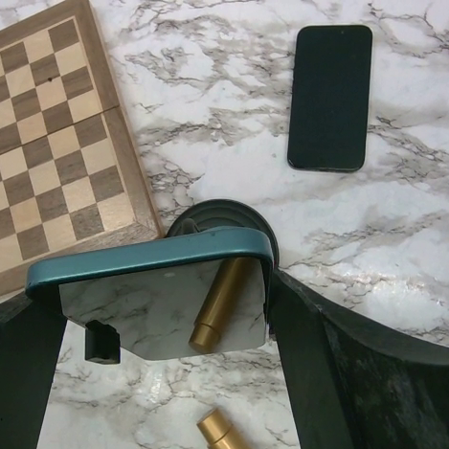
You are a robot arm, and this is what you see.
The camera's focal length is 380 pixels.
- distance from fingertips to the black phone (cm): 29.5
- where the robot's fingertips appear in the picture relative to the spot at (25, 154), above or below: below
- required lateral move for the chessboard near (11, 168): left
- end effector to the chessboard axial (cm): 22.8
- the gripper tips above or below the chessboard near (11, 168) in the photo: below
